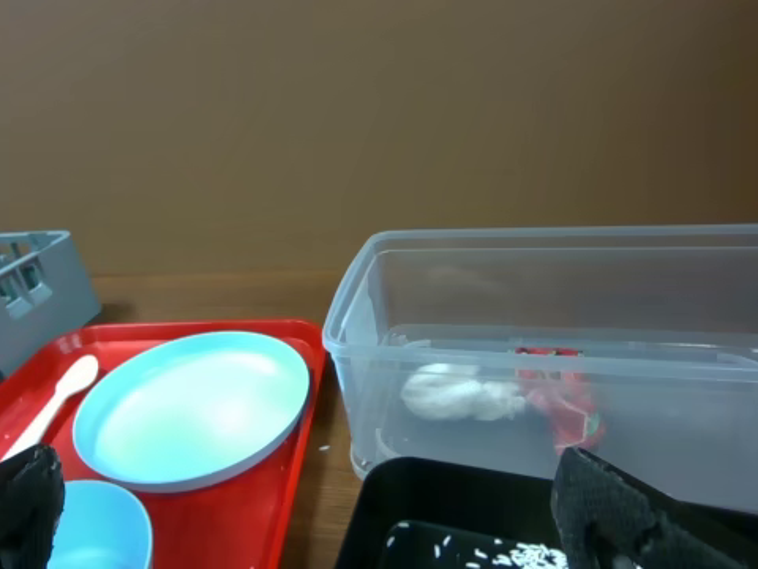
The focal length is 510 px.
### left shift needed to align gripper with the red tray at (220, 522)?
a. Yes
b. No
a.

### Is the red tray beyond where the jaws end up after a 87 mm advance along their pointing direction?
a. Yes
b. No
a.

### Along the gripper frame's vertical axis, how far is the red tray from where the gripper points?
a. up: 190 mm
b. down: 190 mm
b.

